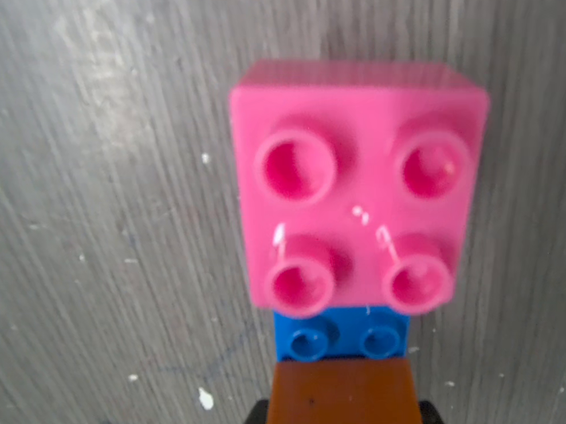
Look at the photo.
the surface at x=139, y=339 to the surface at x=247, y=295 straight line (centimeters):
3.5
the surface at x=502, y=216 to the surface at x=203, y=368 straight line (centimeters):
9.5
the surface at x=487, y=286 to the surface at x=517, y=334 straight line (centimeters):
2.1
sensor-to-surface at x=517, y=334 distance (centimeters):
10.6
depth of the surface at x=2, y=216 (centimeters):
10.6
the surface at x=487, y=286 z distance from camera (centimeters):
10.0
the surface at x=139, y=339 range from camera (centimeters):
12.1
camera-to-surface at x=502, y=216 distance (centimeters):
8.9
